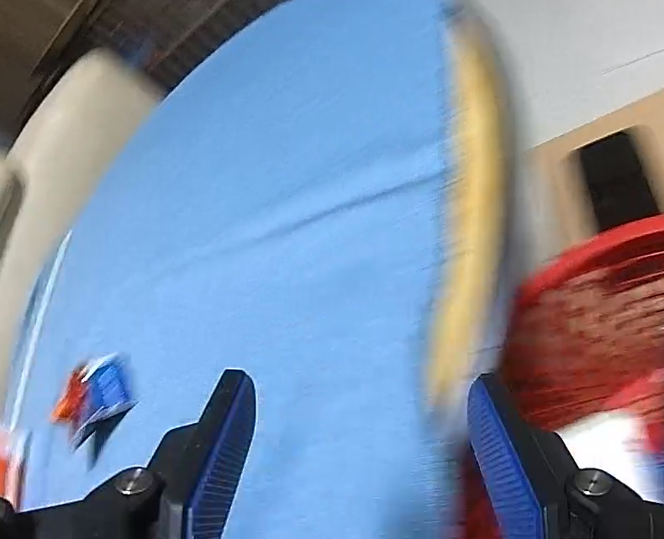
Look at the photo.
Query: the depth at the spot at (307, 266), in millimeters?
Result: That's 325 mm.
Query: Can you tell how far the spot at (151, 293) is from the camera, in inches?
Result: It's about 18.6 in away.
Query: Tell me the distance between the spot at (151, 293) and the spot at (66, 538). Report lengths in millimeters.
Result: About 427 mm.
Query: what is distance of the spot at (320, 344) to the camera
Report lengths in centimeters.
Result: Roughly 28.2 cm.
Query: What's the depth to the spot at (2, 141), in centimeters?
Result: Maybe 390.9 cm.
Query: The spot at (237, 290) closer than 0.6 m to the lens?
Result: yes
